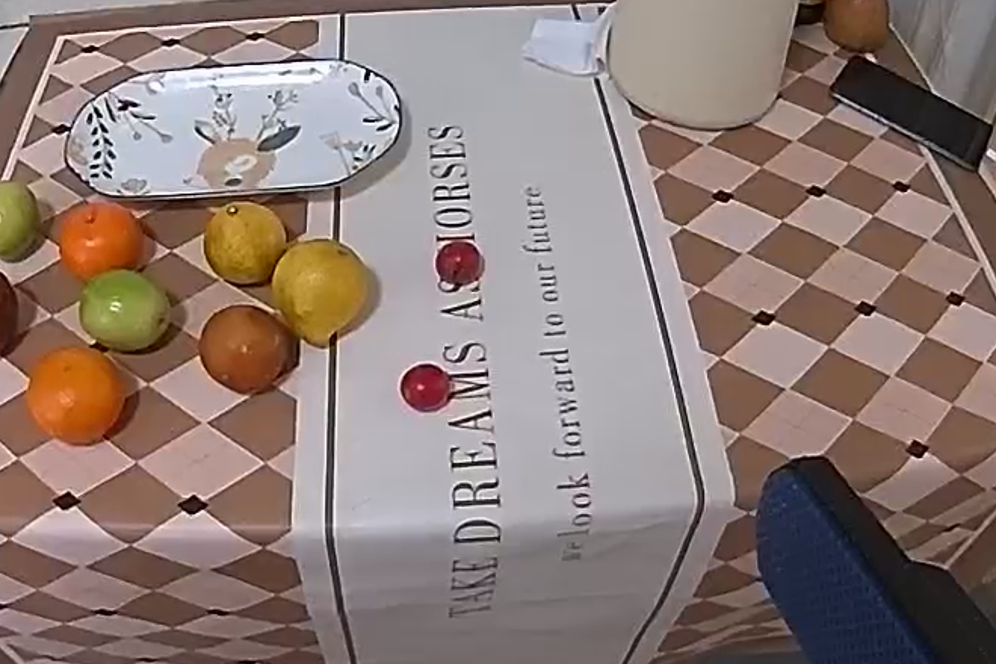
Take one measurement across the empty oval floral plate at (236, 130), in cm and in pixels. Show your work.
True size ≈ 28.3 cm
Edges: (63, 144), (404, 117)
Apparent size = √((404 - 63)² + (144 - 117)²) = 342 px
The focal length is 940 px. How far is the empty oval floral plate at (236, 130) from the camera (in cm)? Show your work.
Depth = focal length · true size / apparent size = 940 · 28.3 / 342 = 77.8 cm
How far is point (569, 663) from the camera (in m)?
0.67
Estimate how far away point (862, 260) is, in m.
0.64
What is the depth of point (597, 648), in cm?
65.5
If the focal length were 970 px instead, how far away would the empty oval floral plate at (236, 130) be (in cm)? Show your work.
Depth = focal length · true size / apparent size = 970 · 28.3 / 342 = 80.3 cm
